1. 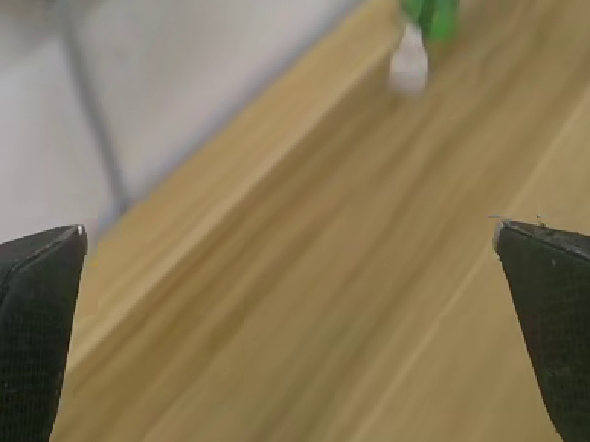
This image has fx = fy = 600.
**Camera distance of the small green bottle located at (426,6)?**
0.462 metres

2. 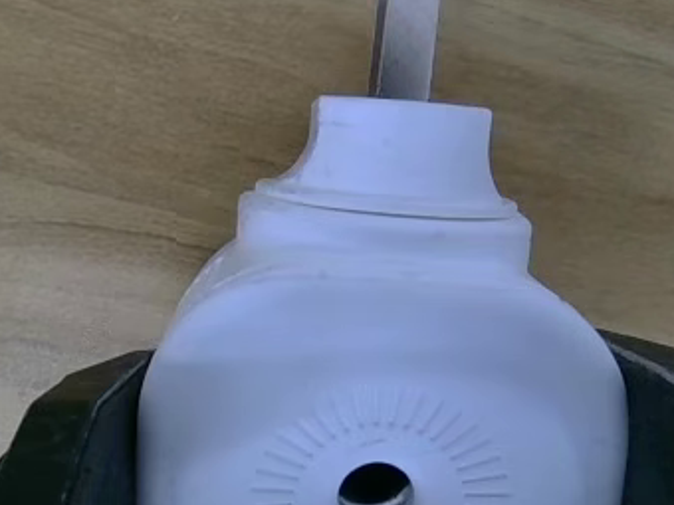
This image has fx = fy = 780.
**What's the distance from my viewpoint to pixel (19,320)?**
0.117 metres

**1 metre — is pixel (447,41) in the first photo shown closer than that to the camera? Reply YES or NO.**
YES

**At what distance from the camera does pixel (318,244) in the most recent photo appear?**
0.085 metres

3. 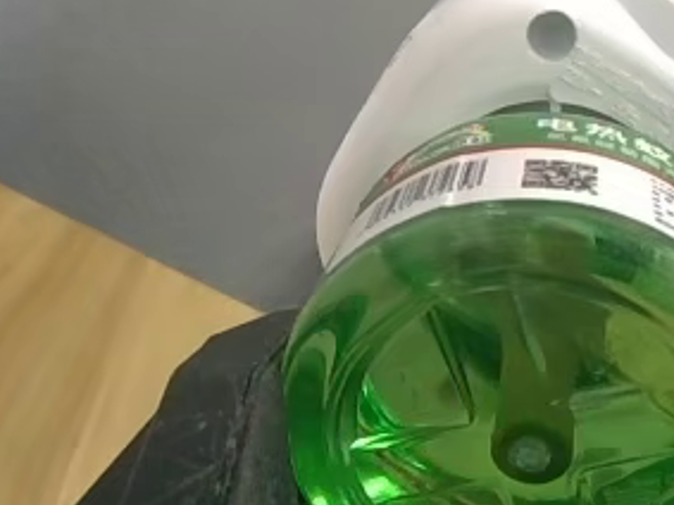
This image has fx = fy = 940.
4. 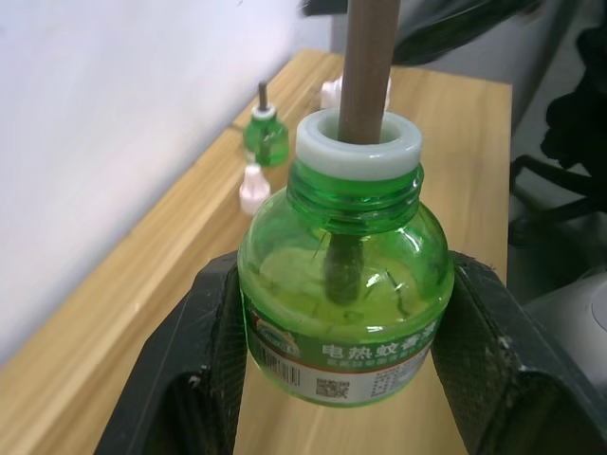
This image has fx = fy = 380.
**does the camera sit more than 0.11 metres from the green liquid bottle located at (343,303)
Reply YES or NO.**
NO

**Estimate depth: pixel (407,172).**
0.063 metres

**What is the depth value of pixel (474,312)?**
0.067 metres

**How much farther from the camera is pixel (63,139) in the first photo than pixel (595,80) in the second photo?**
0.190 metres

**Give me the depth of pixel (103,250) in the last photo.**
0.319 metres

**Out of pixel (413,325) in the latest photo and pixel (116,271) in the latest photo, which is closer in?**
Pixel (413,325) in the latest photo

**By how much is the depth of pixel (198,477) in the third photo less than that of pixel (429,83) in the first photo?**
0.387 metres

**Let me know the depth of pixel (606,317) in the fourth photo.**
0.263 metres

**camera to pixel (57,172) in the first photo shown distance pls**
0.316 metres

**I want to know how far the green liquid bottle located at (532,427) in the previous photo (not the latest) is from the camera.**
0.085 metres

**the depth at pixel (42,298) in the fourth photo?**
0.273 metres

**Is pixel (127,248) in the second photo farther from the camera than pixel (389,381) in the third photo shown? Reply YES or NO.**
YES

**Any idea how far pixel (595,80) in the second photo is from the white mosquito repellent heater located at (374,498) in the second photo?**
0.068 metres

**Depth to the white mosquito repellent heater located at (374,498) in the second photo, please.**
0.088 metres

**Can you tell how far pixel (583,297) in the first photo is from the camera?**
0.082 metres

